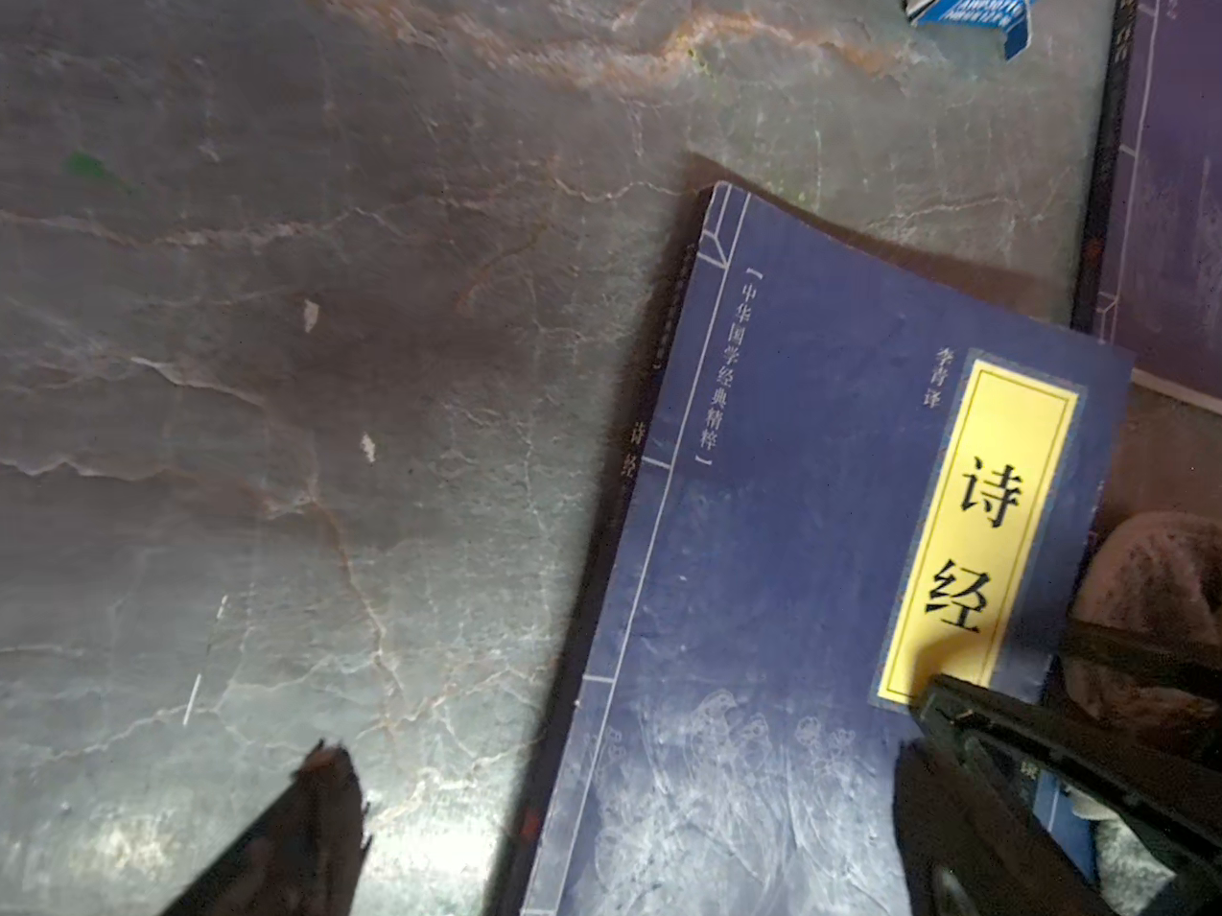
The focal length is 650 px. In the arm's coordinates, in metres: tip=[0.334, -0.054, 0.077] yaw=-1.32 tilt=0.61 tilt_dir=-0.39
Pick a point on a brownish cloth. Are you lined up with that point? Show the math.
Brownish cloth: at (1188, 596)
Spot straight below the gripper: (522, 635)
Gap right in the image ~ 0.222 m
Gap up in the image ~ -0.008 m (measured in the arm's xy plane; from this camera angle, the point appears above the landing spot)
Image right, in the arm's axes = (cos(yaw), sin(yaw)) = (cos(-1.32), sin(-1.32)) = (0.248, -0.969)
Image up, in the arm's axes = (-sin(yaw), cos(yaw)) = (0.969, 0.248)
Move = gap right * image right + gap up * image up = 0.222 * (0.248, -0.969) + (-0.008) * (0.969, 0.248) = (0.047, -0.217) m
Target = tip + move = (0.334, -0.054) + (0.047, -0.217) = (0.381, -0.271) m
Distance to move = sqrt(0.047**2 + (-0.217)**2) = 0.222 m
Lined up (within 0.02 m)? 0.222 >= 0.02, so no
